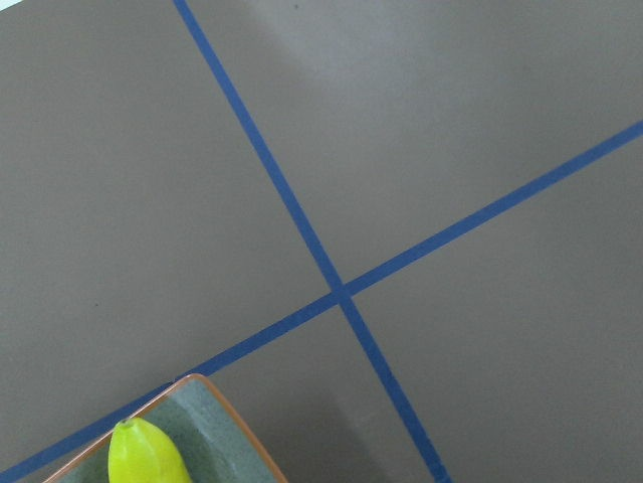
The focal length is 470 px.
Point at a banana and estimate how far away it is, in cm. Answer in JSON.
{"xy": [144, 455], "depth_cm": 24.6}
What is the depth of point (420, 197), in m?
0.365
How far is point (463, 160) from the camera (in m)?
0.372
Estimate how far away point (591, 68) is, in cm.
38.9
